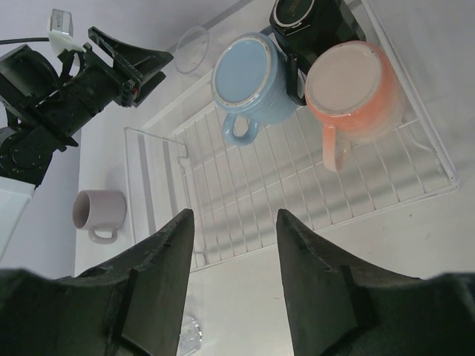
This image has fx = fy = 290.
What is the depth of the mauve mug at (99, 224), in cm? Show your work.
Actual span ~ 12.2 cm
Edge pixels: (99, 190), (99, 243)
Span in pixels = 243 - 190 = 53 px
Distance = focal length * actual span / span in pixels = 290 * 12.2 / 53 = 66.8 cm
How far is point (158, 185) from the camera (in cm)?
63.3
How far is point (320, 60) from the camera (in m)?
0.288
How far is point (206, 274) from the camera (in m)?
0.517
